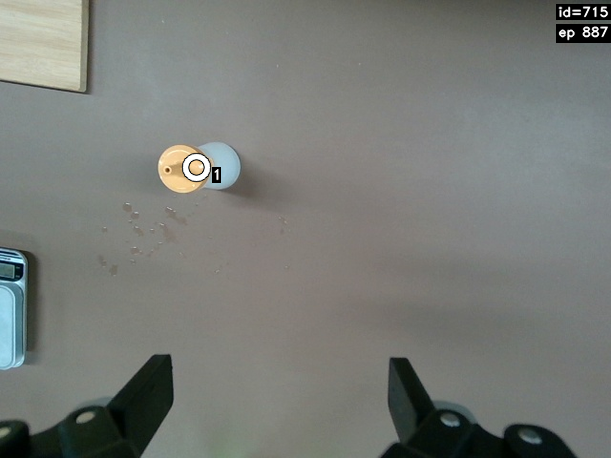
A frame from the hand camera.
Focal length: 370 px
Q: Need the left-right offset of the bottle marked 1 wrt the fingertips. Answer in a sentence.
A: The side-to-side move that centers the gripper on the bottle marked 1 is 11.0 centimetres left.
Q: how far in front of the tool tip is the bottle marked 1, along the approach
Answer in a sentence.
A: Along the gripper's pointing direction, the bottle marked 1 lies ahead of the fingertips by 25.7 centimetres.
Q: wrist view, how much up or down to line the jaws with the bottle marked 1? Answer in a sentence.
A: The TCP, moving up or down in the tool frame to center on the bottle marked 1, needs to go 10.1 centimetres up.
